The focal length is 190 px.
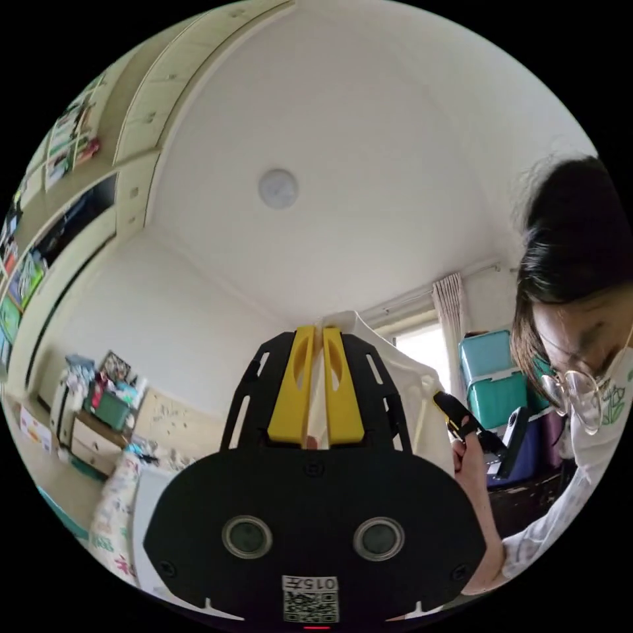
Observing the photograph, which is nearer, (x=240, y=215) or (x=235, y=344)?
(x=240, y=215)

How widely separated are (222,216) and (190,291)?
105.9cm

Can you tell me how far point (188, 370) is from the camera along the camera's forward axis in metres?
1.758

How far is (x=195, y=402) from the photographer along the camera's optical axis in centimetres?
168.4

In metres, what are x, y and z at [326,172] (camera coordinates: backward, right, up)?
(-1.283, 0.064, 1.299)

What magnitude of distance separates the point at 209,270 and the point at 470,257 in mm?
3433

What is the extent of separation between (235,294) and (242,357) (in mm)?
939

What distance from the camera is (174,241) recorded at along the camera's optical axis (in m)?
1.805

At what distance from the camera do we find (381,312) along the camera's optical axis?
258.1cm

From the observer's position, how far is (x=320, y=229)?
177.1 cm

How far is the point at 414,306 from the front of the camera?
90.45 inches

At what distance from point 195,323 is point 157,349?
0.583m

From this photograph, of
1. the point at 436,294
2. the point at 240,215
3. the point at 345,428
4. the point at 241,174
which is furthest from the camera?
the point at 436,294

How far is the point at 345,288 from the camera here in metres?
2.400

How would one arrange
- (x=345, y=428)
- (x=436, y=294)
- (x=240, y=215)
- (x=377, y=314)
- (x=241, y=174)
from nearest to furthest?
(x=345, y=428)
(x=241, y=174)
(x=240, y=215)
(x=436, y=294)
(x=377, y=314)

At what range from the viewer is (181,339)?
5.944ft

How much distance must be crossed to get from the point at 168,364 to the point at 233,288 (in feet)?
4.495

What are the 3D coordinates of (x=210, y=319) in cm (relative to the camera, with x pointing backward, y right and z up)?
(-216.2, -141.0, 4.9)

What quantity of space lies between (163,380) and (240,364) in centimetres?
99.9

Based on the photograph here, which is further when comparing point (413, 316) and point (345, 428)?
point (413, 316)

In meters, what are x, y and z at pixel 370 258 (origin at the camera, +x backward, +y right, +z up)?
(-2.003, 0.602, 0.748)

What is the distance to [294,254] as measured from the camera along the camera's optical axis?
203.0 cm

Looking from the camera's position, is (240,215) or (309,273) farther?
(309,273)
